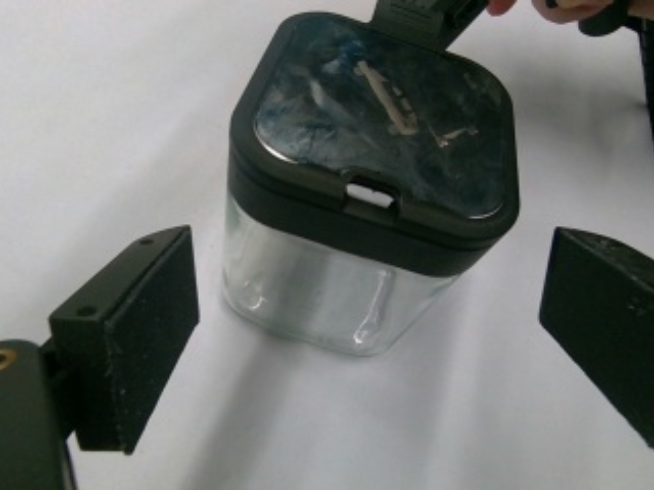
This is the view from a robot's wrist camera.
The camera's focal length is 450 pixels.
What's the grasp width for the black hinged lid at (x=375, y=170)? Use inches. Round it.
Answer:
3 inches
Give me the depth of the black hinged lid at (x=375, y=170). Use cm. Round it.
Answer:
10 centimetres
